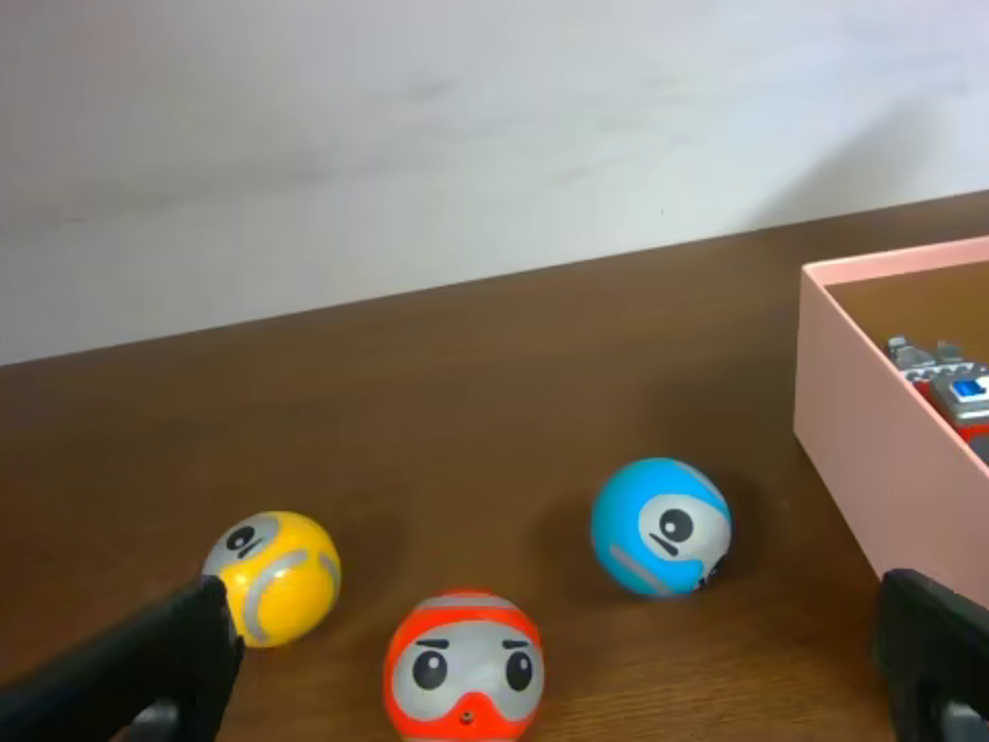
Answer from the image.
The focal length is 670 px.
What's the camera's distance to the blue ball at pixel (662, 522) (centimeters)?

around 26.3 centimeters

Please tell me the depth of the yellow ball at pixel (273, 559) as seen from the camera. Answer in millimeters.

around 276 millimeters

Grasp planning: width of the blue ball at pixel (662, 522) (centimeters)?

around 5.6 centimeters

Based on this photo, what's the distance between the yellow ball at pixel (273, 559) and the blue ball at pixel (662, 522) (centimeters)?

around 16.1 centimeters

